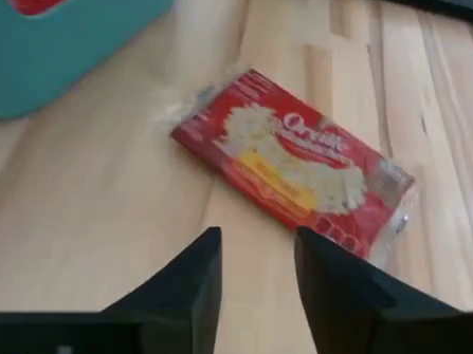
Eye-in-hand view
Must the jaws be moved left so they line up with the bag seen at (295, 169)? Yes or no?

no

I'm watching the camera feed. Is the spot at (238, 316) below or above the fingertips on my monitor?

below

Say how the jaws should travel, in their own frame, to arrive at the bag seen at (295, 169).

right by 0.036 m / down by 0.022 m / forward by 0.134 m

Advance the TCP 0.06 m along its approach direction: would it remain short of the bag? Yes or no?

yes

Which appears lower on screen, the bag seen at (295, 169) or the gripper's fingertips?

the gripper's fingertips

